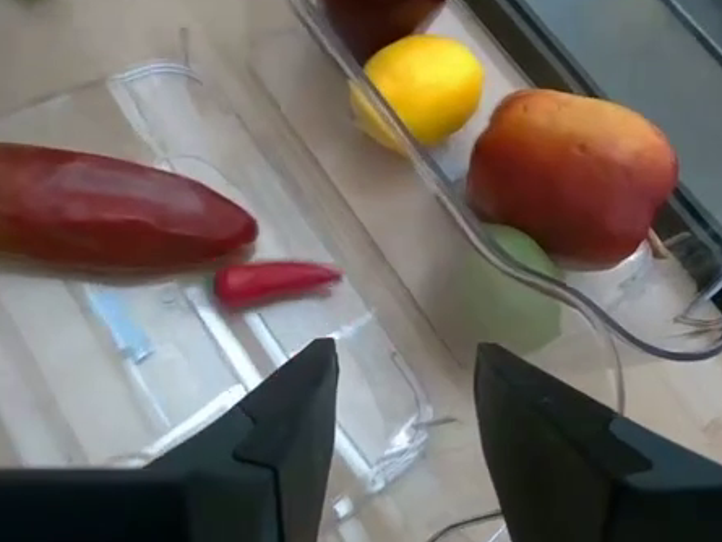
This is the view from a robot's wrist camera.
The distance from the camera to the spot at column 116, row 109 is 25 cm.
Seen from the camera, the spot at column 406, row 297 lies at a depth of 25 cm.
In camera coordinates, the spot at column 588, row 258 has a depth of 23 cm.
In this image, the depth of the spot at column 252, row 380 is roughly 22 cm.
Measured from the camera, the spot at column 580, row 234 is 22 cm away.
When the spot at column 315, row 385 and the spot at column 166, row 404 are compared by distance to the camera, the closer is the spot at column 315, row 385.
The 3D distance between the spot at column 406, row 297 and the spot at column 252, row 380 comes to 8 cm.
